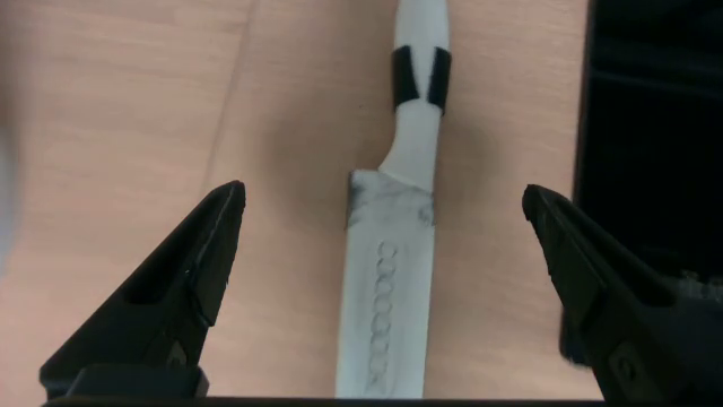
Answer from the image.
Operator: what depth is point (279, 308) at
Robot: Around 190 millimeters
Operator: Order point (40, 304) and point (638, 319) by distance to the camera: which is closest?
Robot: Point (638, 319)
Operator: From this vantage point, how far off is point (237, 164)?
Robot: Around 195 millimeters
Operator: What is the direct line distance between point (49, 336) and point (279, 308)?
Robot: Around 124 millimeters
